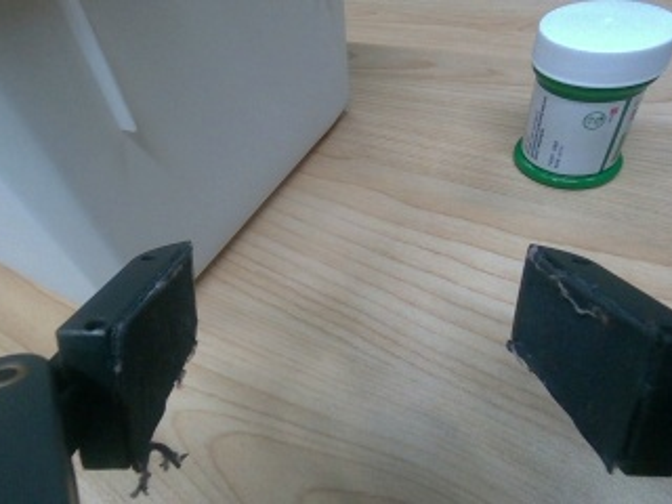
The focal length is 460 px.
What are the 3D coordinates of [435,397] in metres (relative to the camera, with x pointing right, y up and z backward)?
(0.028, -0.041, -0.129)

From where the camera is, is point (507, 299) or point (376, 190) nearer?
point (507, 299)

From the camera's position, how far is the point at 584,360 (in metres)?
0.08

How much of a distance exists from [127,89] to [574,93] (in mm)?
138

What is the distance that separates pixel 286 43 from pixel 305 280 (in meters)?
0.09

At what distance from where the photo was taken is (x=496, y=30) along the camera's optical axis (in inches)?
11.01

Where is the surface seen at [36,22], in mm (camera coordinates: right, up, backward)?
(-62, 48, -91)

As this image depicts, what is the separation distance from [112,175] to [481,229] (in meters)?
0.12

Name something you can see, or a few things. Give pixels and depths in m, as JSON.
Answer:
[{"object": "box wall", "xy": [181, 95], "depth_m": 0.130}]

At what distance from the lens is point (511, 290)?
15.1 centimetres

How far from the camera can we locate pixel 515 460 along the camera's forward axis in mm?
116

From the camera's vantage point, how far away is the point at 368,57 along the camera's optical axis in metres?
0.28

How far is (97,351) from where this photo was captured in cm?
6.2

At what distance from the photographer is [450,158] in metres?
0.20

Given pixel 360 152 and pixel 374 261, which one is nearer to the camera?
pixel 374 261

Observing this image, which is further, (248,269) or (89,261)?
(248,269)

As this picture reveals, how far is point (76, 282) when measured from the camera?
127 mm

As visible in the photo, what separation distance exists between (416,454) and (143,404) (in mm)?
76
